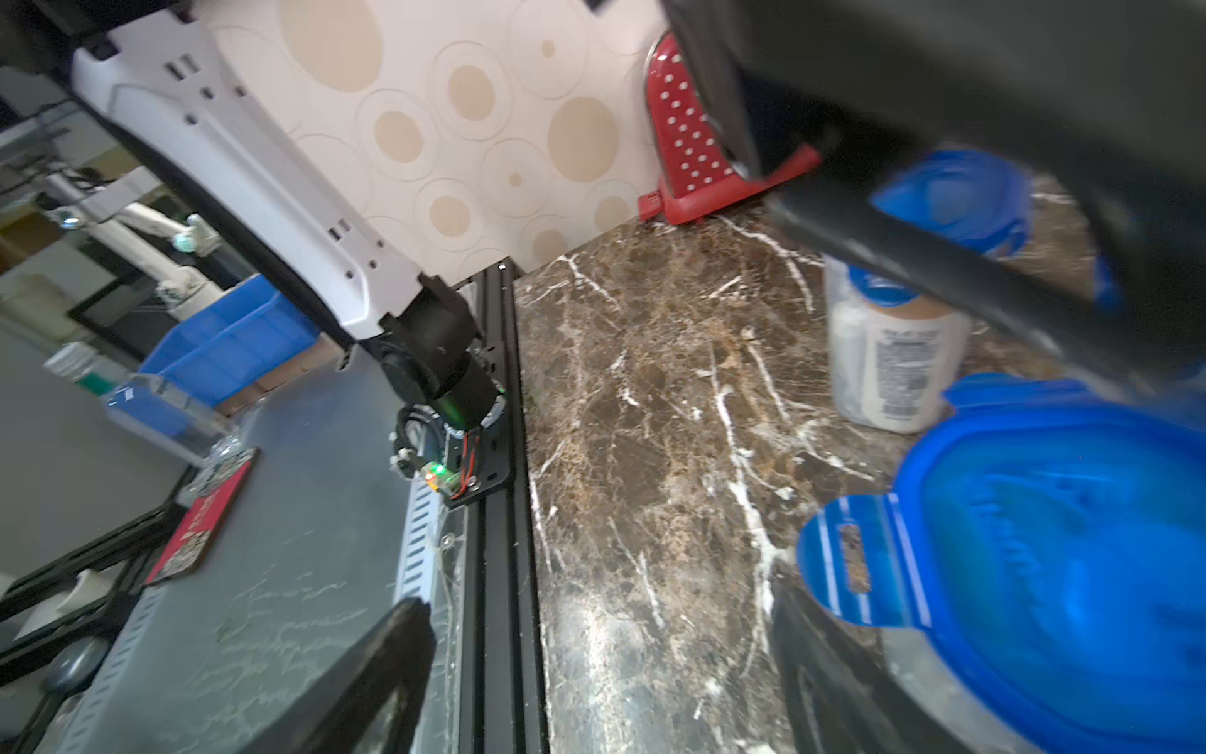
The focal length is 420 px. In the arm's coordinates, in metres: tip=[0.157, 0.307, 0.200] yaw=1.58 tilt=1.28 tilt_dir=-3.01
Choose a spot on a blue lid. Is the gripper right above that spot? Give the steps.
Blue lid: at (1036, 529)
Where the gripper would land: (734, 742)
Error right in the picture ≈ 0.106 m
Error up in the picture ≈ 0.022 m
Picture right, in the arm's axes = (cos(yaw), sin(yaw)) = (cos(1.58), sin(1.58)) = (-0.009, 1.000)
Picture up, in the arm's axes = (-sin(yaw), cos(yaw)) = (-1.000, -0.009)
Move = error right * picture right + error up * picture up = 0.106 * (-0.009, 1.000) + 0.022 * (-1.000, -0.009) = (-0.023, 0.106) m
New position = tip + move = (0.157, 0.307) + (-0.023, 0.106) = (0.134, 0.413) m
Length of the move = sqrt((-0.023)^2 + 0.106^2) = 0.108 m
Lined up (within 0.02 m)? 0.108 >= 0.02, so no
